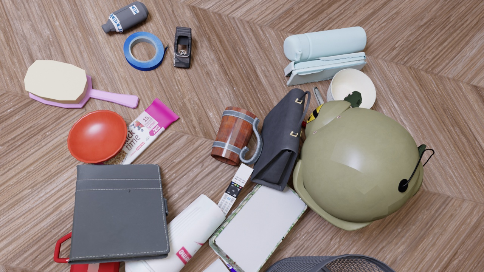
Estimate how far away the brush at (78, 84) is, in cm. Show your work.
Edge pixels: (25, 76), (138, 101)
Physical span parallel to the image plane: about 25.1 cm
Span in the image = sqrt((138 - 25)^2 + (101 - 76)^2) = 116 px
Focal length: about 350 px
Depth = focal length * physical span / span in the image = 350 * 25.1 / 116 = 75.7 cm
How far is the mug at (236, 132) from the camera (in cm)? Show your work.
Edge pixels: (234, 107), (234, 165)
Physical span parallel to the image plane: about 12.7 cm
Span in the image = 165 - 107 = 58 px
Depth = focal length * physical span / span in the image = 350 * 12.7 / 58 = 76.6 cm
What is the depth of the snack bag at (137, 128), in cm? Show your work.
Edge pixels: (106, 164), (166, 105)
Physical span parallel to the image plane: about 18.3 cm
Span in the image = sqrt((166 - 106)^2 + (164 - 105)^2) = 84 px
Depth = focal length * physical span / span in the image = 350 * 18.3 / 84 = 76.2 cm
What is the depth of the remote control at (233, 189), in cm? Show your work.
Edge pixels: (248, 165), (221, 210)
Physical span parallel to the image plane: about 11.0 cm
Span in the image = sqrt((248 - 221)^2 + (210 - 165)^2) = 52 px
Depth = focal length * physical span / span in the image = 350 * 11.0 / 52 = 74.0 cm
